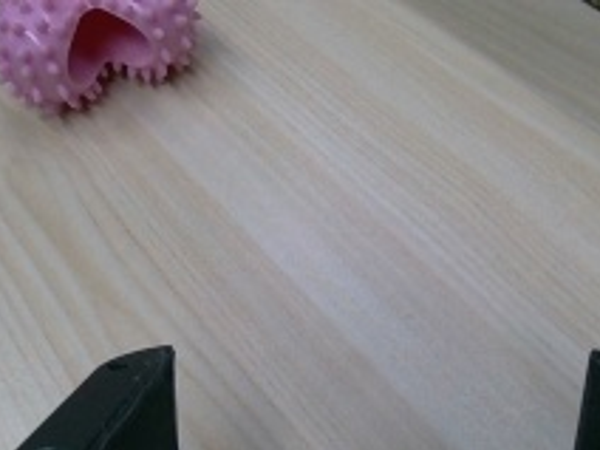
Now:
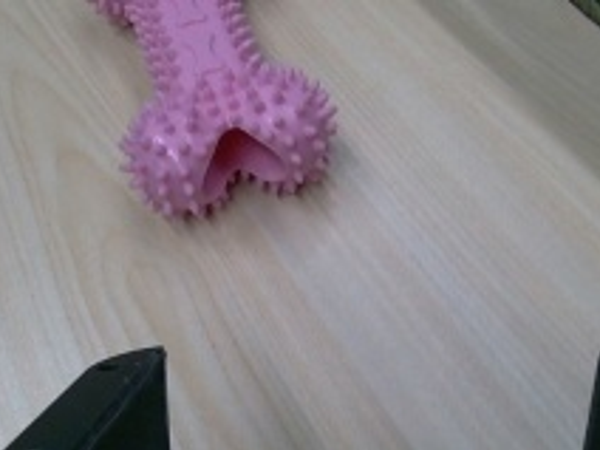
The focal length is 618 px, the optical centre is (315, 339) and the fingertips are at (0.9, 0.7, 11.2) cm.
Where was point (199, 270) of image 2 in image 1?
[78, 159]
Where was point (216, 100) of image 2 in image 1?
out of view
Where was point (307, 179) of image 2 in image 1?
[176, 61]
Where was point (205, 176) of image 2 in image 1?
[69, 57]
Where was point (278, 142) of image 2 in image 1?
[138, 16]
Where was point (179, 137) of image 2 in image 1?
[36, 15]
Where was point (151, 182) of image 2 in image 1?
[13, 66]
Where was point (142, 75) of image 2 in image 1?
out of view
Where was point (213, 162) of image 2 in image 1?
[77, 44]
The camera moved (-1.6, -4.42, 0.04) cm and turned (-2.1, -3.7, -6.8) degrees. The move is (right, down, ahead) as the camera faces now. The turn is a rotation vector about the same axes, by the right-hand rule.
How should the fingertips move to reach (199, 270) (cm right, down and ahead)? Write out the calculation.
Match in image 1: (78, 159)
Lens distortion: small
Without the rotation = (78, 159) rotated by (2.1, 3.7, 6.8) degrees = (144, 114)
Disparity in y = 114 − 270 = -156 px
Pixels from centre = 114 − 339 = -225 px
Depth = (focal length × move down − pixels from centre × move ahead) ÷ disparity = (618 × (-4.42) − (-225) × 0.04) ÷ (-156) = (-2731.56 − (-9)) ÷ (-156) = -2722.56 ÷ (-156) = 17.5 cm
Right of the camera = (x − centre x) × depth ÷ focal length = (199 − 315) × 17.5 ÷ 618 = -3.3 cm
Down from the camera = (y − centre y) × depth ÷ focal length = (270 − 339) × 17.5 ÷ 618 = -2.0 cm
From the fingertips = (right, down, depth) − fingertips = (-3.3, -2.0, 17.5) − (0.9, 0.7, 11.2) = (-4.2, -2.7, 6.3) cm
Between the fingers? no
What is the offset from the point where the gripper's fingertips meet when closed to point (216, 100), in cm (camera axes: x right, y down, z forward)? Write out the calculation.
Match in image 1: out of view, so can't triangulate
Estimated depth ≈ 16.3 cm
Right of the camera = (x − centre x) × depth ÷ focal length = (216 − 315) × 16.3 ÷ 618 = -2.6 cm
Down from the camera = (y − centre y) × depth ÷ focal length = (100 − 339) × 16.3 ÷ 618 = -6.3 cm
From the fingertips = (right, down, depth) − fingertips = (-2.6, -6.3, 16.3) − (0.9, 0.7, 11.2) = (-3.5, -7.0, 5.1) cm
Between the fingers? no
